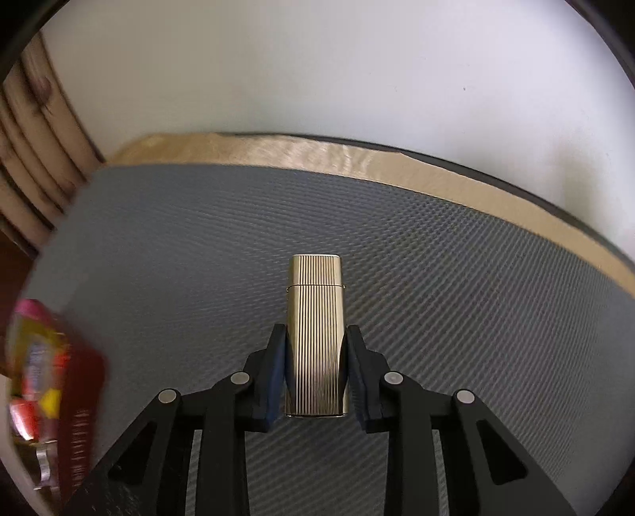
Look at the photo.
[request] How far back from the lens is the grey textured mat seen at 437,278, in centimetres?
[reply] Somewhere near 16.2 centimetres.
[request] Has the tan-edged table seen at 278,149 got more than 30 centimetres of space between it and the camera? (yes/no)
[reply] No.
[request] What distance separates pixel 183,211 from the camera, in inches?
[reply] Roughly 8.9 inches from the viewpoint.
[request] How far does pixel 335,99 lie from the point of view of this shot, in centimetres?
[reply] I'd estimate 22.7 centimetres.
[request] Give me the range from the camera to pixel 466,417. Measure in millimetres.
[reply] Looks like 55 millimetres.
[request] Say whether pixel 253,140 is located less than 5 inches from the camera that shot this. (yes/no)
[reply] No.
